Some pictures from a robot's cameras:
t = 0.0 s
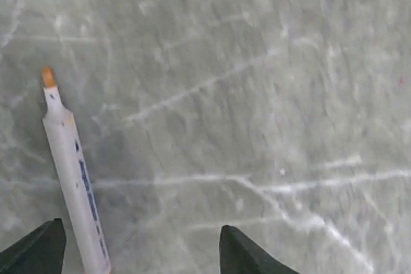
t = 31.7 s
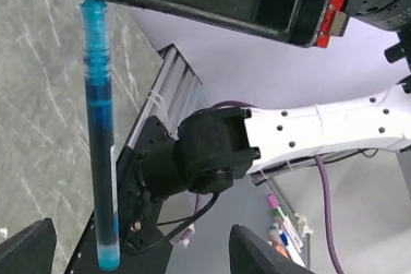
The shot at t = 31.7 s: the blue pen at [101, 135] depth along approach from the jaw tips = 1.1 inches
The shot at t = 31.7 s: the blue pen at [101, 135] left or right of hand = left
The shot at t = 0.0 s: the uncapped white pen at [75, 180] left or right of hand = left
